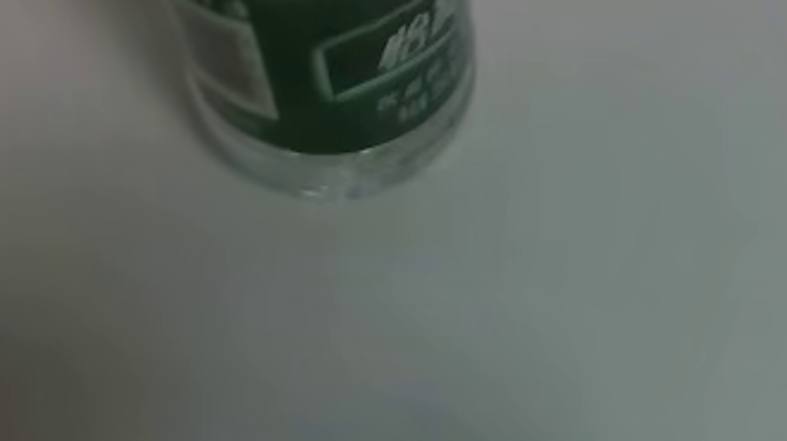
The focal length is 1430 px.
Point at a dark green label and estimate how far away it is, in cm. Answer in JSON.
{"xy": [339, 67], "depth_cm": 25.8}
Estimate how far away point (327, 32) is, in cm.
24.8
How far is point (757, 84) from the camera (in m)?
0.322
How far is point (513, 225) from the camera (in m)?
0.303
